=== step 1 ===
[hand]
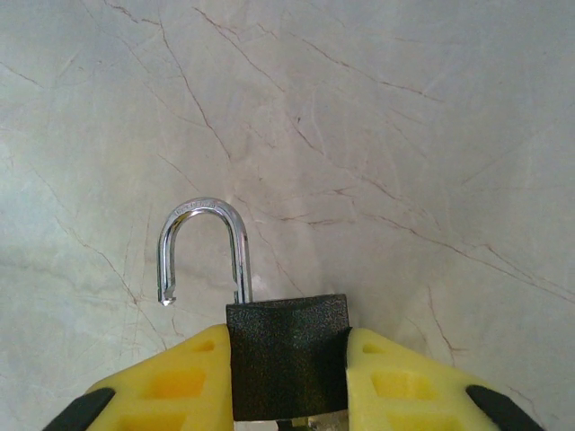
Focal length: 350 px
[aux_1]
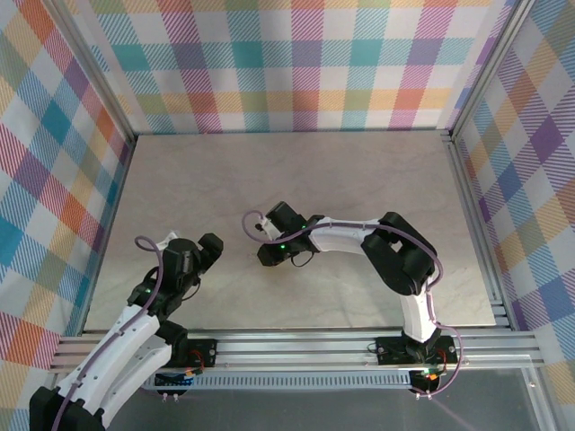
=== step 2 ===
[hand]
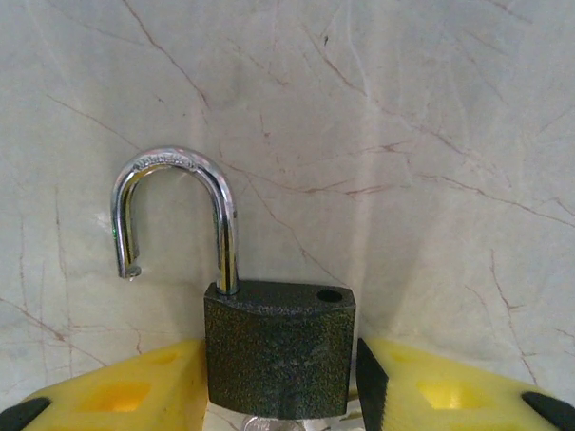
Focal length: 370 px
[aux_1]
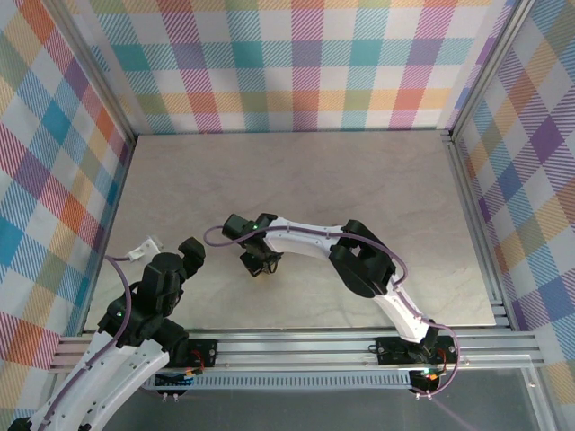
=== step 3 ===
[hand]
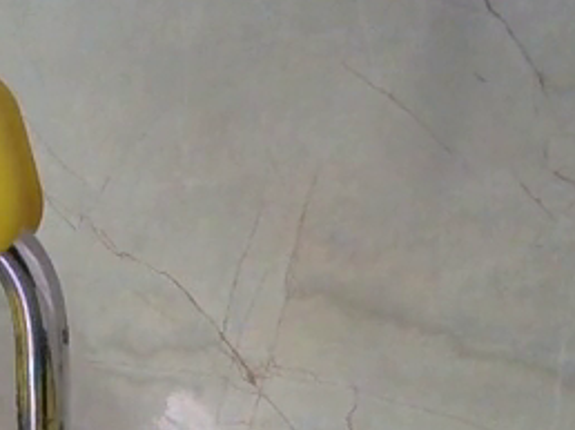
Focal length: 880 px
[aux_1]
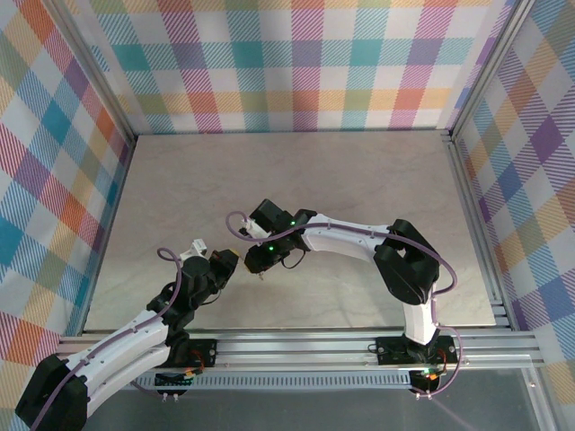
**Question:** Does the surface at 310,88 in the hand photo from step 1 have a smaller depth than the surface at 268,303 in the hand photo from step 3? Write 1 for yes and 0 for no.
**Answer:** 1

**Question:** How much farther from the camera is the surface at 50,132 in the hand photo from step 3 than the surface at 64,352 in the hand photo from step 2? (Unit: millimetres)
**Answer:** 85

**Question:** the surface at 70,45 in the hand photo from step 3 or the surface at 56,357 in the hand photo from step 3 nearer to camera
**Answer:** surface at 56,357 in the hand photo from step 3

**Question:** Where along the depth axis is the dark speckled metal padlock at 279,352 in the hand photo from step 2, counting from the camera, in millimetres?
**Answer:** 76

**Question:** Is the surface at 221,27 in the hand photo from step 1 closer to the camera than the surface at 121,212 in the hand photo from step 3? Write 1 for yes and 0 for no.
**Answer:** 1

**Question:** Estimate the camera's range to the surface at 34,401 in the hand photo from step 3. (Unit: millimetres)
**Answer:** 75

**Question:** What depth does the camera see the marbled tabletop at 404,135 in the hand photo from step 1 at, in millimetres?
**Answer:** 92

